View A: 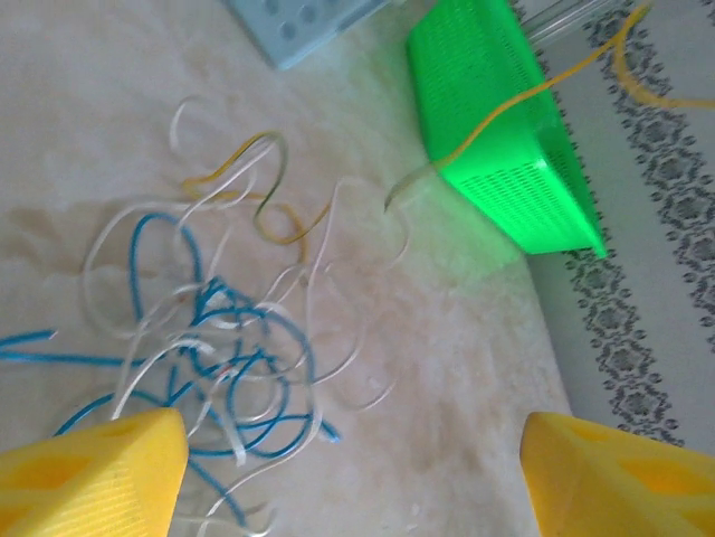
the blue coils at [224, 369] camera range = 0.16 m.
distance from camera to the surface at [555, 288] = 0.67 m.
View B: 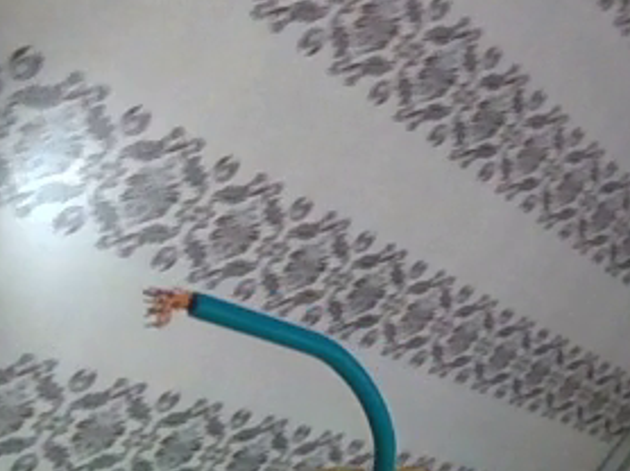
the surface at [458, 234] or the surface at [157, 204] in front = The surface at [157, 204].
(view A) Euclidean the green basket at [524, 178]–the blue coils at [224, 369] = 0.34 m.
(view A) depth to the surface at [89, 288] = 0.14 m.
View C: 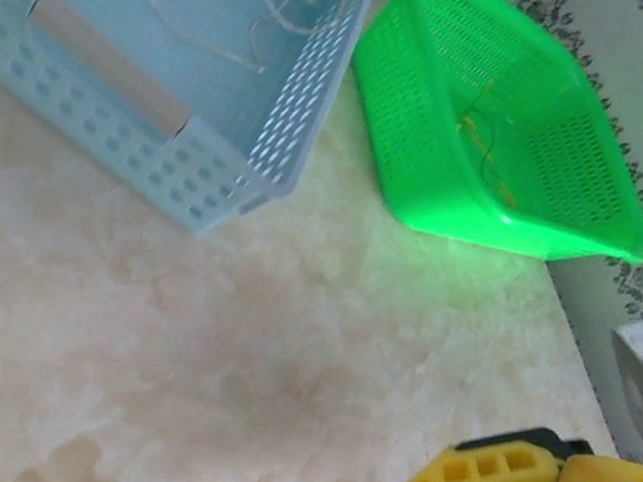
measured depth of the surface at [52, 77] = 0.28 m.
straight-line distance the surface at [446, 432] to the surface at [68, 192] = 0.33 m.
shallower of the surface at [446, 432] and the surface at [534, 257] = The surface at [446, 432].
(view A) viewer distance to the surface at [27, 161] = 0.14 m.
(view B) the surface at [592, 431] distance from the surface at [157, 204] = 0.56 m.
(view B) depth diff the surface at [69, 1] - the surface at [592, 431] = -0.47 m.
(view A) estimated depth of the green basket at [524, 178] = 0.40 m.
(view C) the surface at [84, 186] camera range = 0.31 m.
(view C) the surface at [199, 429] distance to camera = 0.31 m.
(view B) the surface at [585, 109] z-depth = 0.59 m.
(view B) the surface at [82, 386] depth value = 0.48 m.
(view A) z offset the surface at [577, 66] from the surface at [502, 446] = 0.32 m.
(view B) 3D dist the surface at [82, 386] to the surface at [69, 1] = 0.21 m.
